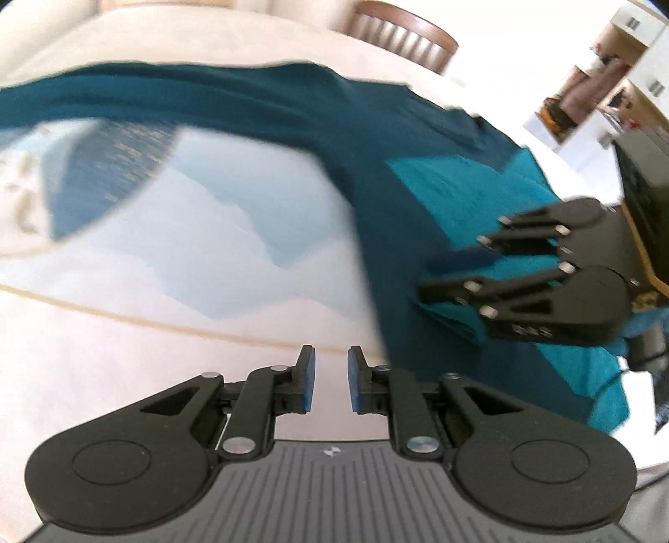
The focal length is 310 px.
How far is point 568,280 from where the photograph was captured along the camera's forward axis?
0.426 ft

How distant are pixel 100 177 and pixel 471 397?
26.6cm

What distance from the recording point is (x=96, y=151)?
0.619 ft

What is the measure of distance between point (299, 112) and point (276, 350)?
23.2cm

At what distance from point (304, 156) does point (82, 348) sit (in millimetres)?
227

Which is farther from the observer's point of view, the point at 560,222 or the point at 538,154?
the point at 538,154

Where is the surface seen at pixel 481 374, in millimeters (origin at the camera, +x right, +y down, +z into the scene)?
(116, 75, 219)

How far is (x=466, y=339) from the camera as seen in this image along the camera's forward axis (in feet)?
0.751

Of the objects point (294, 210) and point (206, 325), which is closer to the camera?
point (206, 325)

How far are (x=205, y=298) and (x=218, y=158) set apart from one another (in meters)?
0.121

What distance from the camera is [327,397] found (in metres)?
0.174

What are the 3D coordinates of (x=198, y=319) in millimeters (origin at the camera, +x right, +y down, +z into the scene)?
(-78, 24, 169)

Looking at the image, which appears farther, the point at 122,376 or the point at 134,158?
the point at 134,158

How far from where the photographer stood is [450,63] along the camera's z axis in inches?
39.54

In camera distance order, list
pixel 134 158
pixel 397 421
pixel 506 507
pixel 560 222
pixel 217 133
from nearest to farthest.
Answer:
1. pixel 506 507
2. pixel 397 421
3. pixel 560 222
4. pixel 134 158
5. pixel 217 133

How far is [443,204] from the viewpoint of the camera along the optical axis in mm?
296

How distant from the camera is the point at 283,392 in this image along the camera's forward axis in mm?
92

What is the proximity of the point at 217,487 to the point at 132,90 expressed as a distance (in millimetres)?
331

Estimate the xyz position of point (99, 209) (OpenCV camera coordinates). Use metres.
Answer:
(-0.165, -0.049, 0.172)

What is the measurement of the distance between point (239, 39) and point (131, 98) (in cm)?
22.7

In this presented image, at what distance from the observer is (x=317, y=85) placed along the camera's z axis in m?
0.318

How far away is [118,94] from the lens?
0.209 m

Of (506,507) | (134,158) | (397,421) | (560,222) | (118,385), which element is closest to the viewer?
(506,507)
